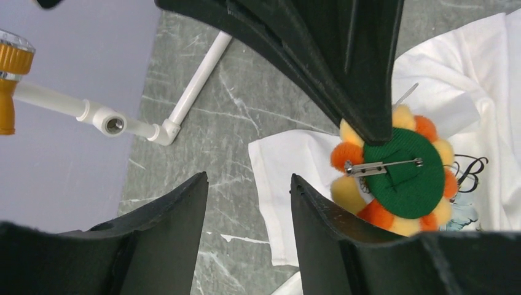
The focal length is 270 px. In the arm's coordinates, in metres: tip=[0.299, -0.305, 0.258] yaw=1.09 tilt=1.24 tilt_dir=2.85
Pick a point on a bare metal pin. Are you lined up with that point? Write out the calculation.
Bare metal pin: pixel (368, 169)
Going straight down, the gripper lands at: (342, 211)
Offset right in the picture ≈ 0.064 m
Offset up in the picture ≈ -0.002 m
Picture right, in the arm's axes = (cos(yaw), sin(yaw)) = (cos(1.09), sin(1.09)) = (0.462, 0.887)
Picture up, in the arm's axes = (-sin(yaw), cos(yaw)) = (-0.887, 0.462)
Move = offset right × picture right + offset up × picture up = 0.064 × (0.462, 0.887) + (-0.002) × (-0.887, 0.462) = (0.031, 0.056) m
New position = tip + move = (0.299, -0.305) + (0.031, 0.056) = (0.330, -0.249) m
Distance to move = √(0.031² + 0.056²) = 0.064 m
Lined up (within 0.02 m)? 0.064 ≥ 0.02, so no
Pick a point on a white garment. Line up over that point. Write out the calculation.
White garment: pixel (464, 64)
Going straight down, the gripper lands at: (342, 211)
Offset right in the picture ≈ 0.160 m
Offset up in the picture ≈ 0.166 m
Picture right, in the arm's axes = (cos(yaw), sin(yaw)) = (cos(1.09), sin(1.09)) = (0.462, 0.887)
Picture up, in the arm's axes = (-sin(yaw), cos(yaw)) = (-0.887, 0.462)
Move = offset right × picture right + offset up × picture up = 0.160 × (0.462, 0.887) + 0.166 × (-0.887, 0.462) = (-0.073, 0.219) m
New position = tip + move = (0.299, -0.305) + (-0.073, 0.219) = (0.226, -0.086) m
Distance to move = √((-0.073)² + 0.219²) = 0.231 m
Lined up before moving (within 0.02 m)? 0.231 ≥ 0.02, so no
